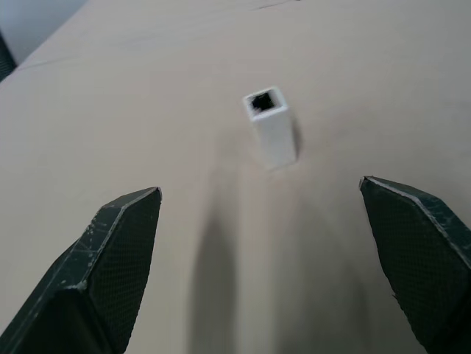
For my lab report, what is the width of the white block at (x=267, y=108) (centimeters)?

1.6cm

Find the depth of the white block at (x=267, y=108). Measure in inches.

It's about 5.5in away.

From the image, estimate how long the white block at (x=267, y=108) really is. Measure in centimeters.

Looks like 3.8cm.

